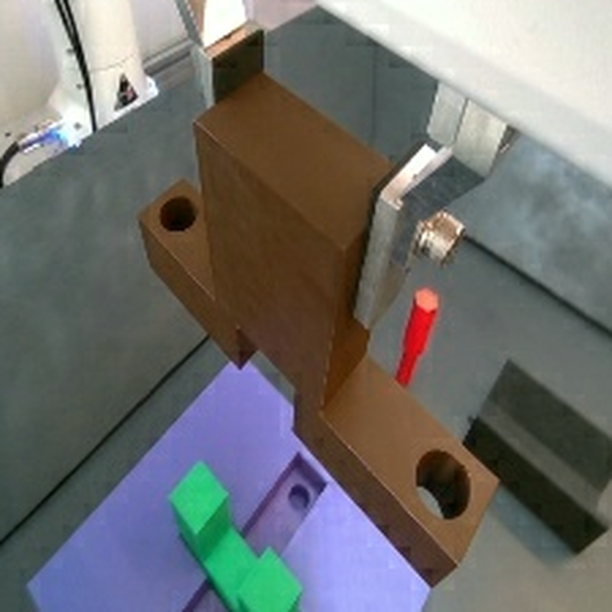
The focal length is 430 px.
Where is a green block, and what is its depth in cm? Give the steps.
Position in the image: (199, 501)
Opposite edges: (177, 487), (225, 535)
Size in pixels = √((225 − 177)² + (535 − 487)²) = 68 px
Real size ≈ 5.0 cm
Depth = focal length × real size ÷ size in pixels = 430 × 5.0 ÷ 68 = 31.6 cm
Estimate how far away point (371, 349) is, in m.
0.51
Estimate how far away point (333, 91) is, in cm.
62.5
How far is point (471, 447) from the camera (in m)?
0.43
